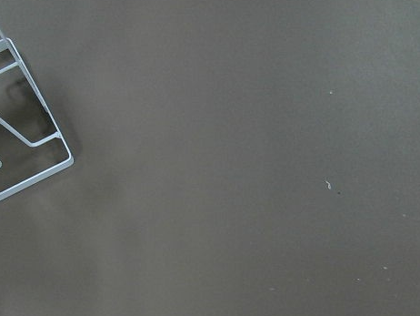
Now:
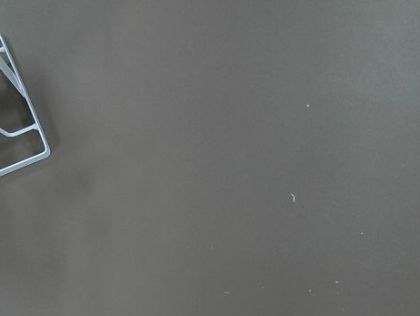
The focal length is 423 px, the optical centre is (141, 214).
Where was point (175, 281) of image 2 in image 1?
[216, 282]
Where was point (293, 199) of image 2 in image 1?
[328, 187]
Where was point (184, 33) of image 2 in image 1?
[198, 33]
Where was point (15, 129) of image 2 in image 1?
[37, 139]
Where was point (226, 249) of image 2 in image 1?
[265, 244]
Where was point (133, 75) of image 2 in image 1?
[151, 77]
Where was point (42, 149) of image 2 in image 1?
[65, 157]
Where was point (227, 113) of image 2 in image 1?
[250, 106]
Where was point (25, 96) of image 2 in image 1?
[45, 106]
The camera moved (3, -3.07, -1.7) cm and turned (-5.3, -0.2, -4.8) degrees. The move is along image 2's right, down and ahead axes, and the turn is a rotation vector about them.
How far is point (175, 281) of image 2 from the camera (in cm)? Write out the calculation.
In image 1: (216, 282)
Lens distortion: small
With the camera's turn undone = (216, 282) rotated by (5.3, 0.2, 4.8) degrees = (212, 248)
Parallax in x = 212 - 175 = 37 px
Pixels from centre = 212 - 141 = 71 px
Depth = (focal length * move right - pixels from centre * move ahead) / parallax = (423 * 3 - 71 * (-1.7)) / 37 = (1269 - (-120.7)) / 37 = 1389.7 / 37 = 37.6 cm
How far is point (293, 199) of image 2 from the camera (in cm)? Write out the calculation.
In image 1: (328, 187)
Lens distortion: small
With the camera's turn undone = (328, 187) rotated by (5.3, 0.2, 4.8) degrees = (335, 163)
Parallax in x = 335 - 293 = 42 px
Pixels from centre = 335 - 141 = 194 px
Depth = (focal length * move right - pixels from centre * move ahead) / parallax = (423 * 3 - 194 * (-1.7)) / 42 = (1269 - (-329.8)) / 42 = 1598.8 / 42 = 38.1 cm
